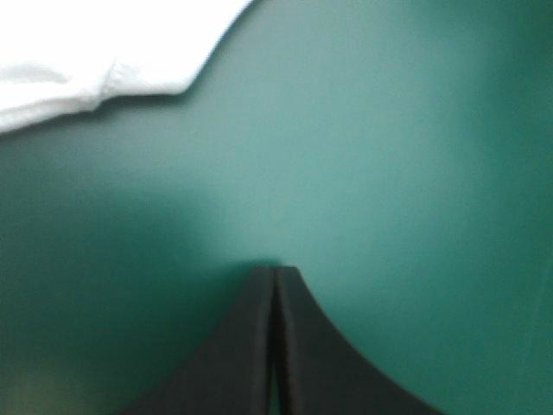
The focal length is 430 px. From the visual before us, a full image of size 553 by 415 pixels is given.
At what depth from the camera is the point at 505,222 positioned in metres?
0.130

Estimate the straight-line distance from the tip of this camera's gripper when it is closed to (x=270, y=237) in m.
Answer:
0.020

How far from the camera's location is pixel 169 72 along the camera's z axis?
100 millimetres

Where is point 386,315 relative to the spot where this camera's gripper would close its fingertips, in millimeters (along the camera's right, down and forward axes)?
(30, 5, 1)

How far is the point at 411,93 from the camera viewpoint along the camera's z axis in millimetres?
122

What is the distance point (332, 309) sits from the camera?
0.387 feet

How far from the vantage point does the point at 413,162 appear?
0.121 metres

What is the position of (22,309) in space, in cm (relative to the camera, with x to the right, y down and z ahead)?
(-5.9, 2.9, 10.2)

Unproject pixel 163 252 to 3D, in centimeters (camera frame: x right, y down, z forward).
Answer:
(-2.8, 1.7, 10.9)

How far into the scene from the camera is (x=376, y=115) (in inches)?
4.71

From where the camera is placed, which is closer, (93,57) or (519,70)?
(93,57)

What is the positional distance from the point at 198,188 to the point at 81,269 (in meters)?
0.034

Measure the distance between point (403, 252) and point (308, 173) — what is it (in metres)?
0.036

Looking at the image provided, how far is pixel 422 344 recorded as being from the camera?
12.2 centimetres

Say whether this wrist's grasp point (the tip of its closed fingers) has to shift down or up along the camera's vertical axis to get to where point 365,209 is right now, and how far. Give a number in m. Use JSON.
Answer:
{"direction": "up", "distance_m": 0.025}

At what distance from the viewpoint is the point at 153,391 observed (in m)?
0.064

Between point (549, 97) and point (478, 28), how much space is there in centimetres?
3.2

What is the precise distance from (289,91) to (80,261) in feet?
0.224

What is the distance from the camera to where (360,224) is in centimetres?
11.8

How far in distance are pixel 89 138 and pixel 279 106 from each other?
48mm

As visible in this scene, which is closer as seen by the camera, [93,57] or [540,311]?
[93,57]

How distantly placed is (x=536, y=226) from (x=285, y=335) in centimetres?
9.2

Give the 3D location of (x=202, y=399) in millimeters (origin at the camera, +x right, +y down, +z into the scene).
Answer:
(-10, 30, 61)

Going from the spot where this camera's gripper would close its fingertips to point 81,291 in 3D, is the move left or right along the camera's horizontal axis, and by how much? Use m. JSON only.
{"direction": "left", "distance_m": 0.048}
